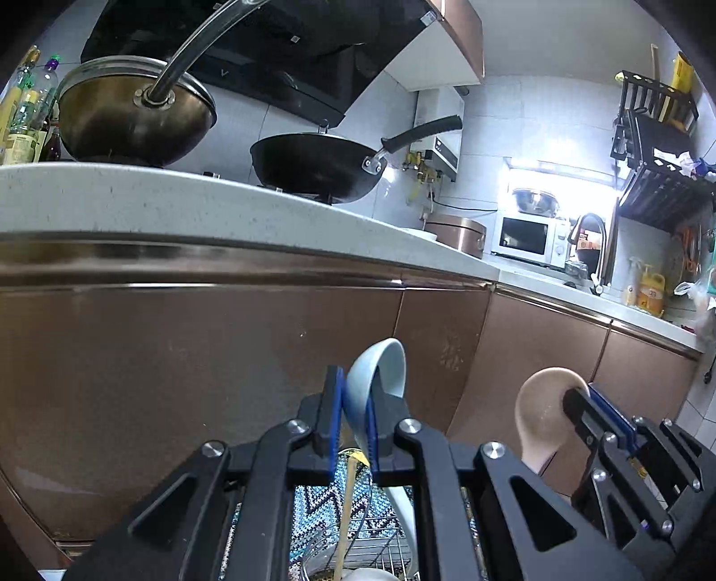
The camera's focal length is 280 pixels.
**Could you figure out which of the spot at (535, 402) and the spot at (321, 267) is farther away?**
the spot at (321, 267)

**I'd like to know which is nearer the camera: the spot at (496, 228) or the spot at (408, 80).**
the spot at (408, 80)

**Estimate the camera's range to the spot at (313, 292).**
10.9 inches

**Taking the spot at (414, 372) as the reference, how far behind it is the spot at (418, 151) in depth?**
25.8 inches

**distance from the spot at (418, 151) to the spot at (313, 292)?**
47.9 inches

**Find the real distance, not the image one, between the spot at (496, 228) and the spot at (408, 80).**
35.9 inches

